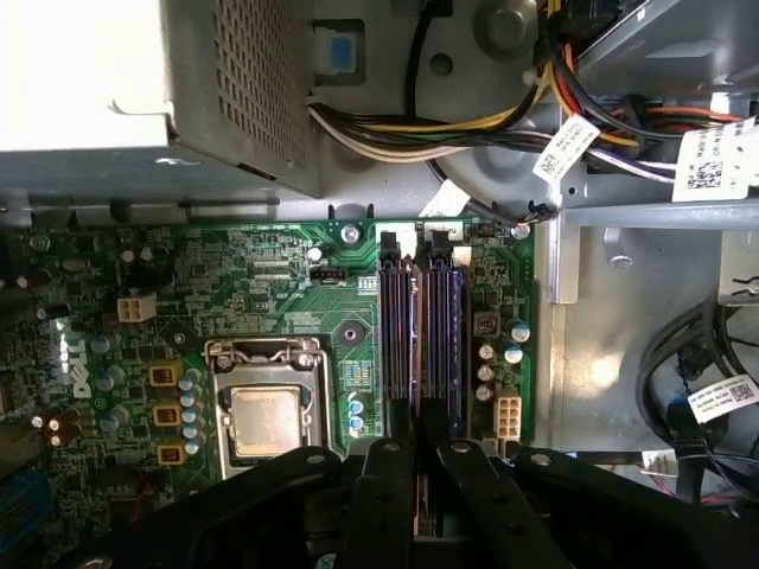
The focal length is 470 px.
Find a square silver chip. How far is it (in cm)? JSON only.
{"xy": [267, 415], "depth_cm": 20.6}
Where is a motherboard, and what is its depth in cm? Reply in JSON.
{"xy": [174, 355], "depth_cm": 20.7}
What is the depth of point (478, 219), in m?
0.200
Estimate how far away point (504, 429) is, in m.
0.203
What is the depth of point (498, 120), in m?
0.193
